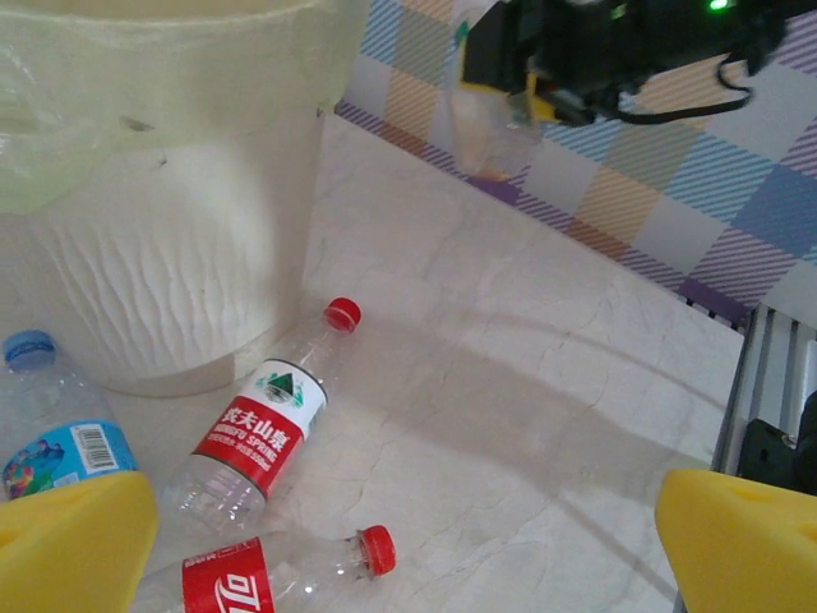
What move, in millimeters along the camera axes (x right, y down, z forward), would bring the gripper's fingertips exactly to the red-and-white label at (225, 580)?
(-100, 119, 188)

